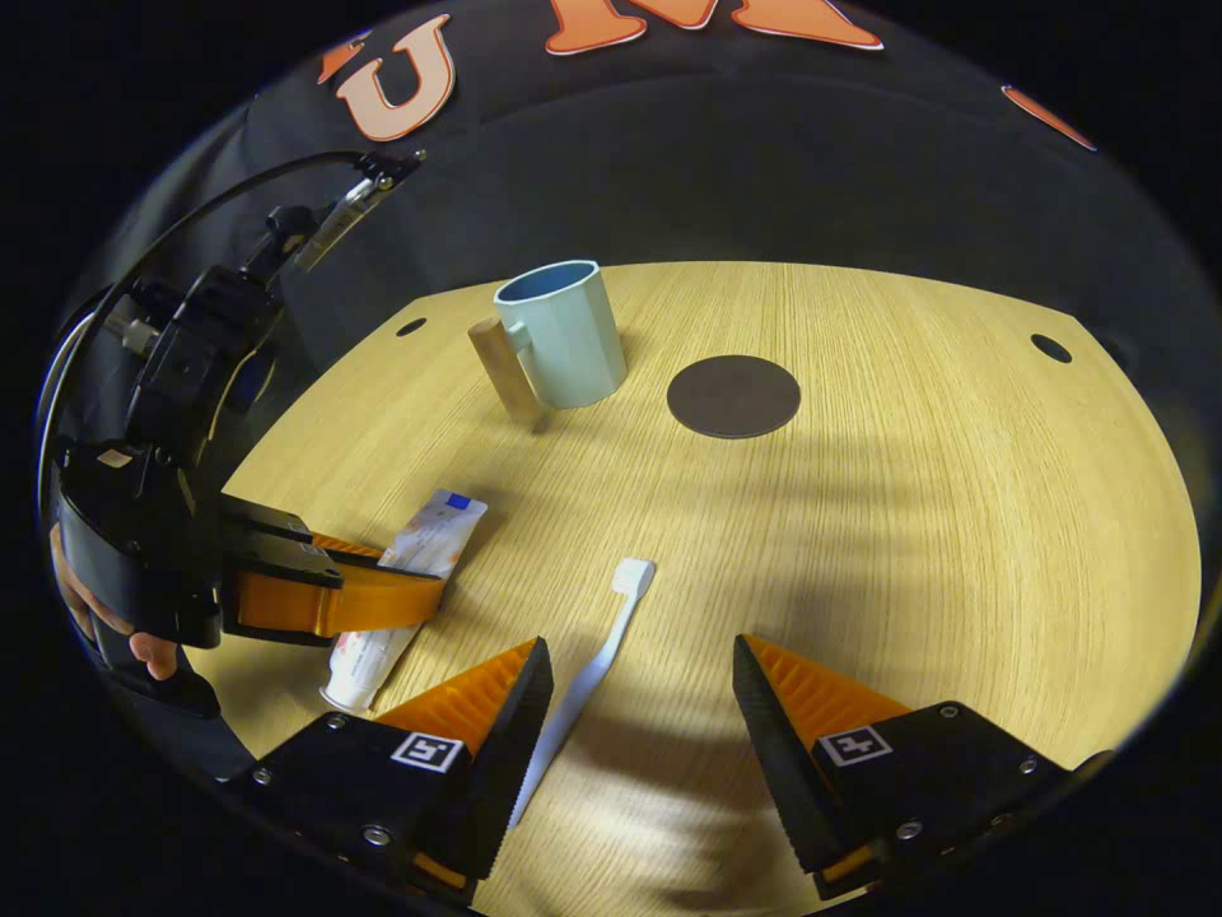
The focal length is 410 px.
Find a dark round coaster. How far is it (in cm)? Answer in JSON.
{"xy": [735, 392], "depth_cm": 27.1}
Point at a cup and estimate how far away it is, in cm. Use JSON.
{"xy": [554, 310], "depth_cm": 23.2}
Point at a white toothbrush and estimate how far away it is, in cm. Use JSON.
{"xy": [633, 575], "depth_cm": 18.6}
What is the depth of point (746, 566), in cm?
18.5
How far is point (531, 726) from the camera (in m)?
0.101
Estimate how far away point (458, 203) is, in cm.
45.1
